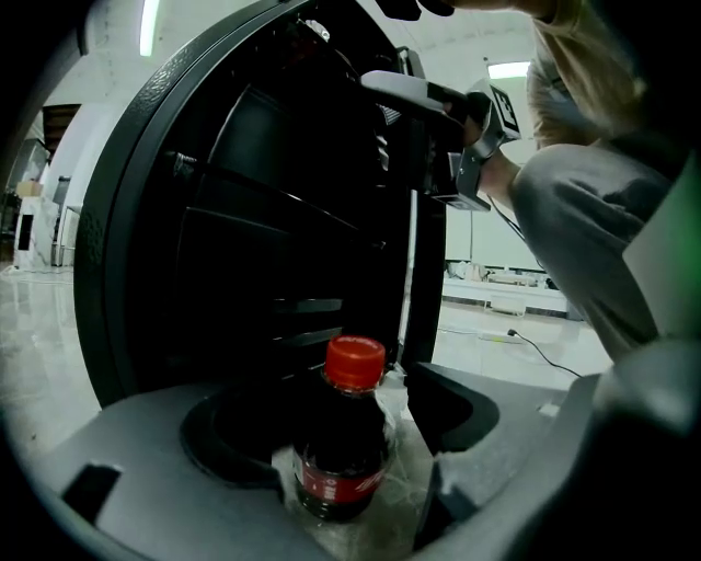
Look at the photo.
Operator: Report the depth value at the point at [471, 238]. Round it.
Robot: about 2.6 meters
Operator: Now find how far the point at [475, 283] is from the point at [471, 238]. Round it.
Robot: about 0.9 meters
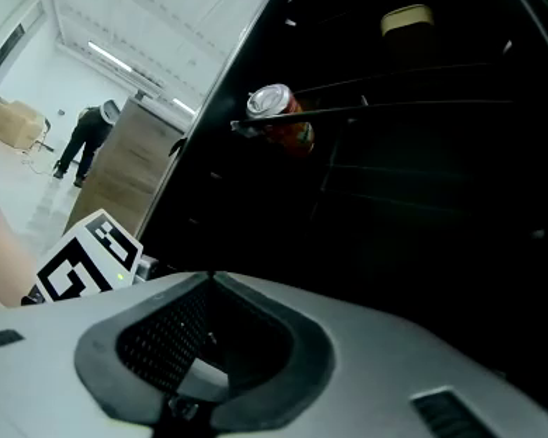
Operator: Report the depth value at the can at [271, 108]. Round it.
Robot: about 0.2 meters
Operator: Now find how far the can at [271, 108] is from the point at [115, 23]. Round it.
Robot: about 5.3 meters
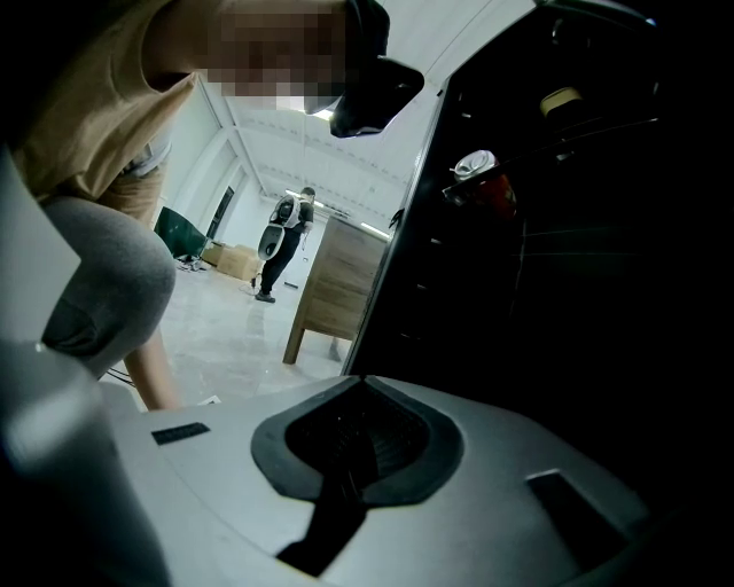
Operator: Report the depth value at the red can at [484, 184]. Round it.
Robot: about 0.2 meters
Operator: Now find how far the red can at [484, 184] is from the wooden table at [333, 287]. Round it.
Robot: about 0.7 meters
